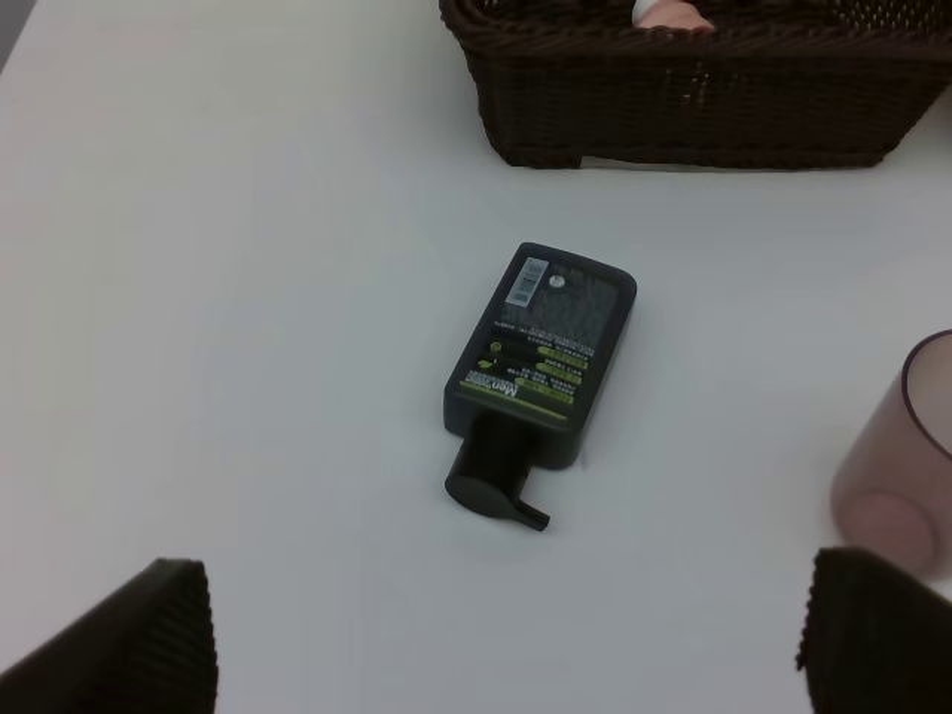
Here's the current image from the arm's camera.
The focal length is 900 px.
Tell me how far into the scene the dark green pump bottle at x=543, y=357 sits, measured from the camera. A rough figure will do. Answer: about 41 cm
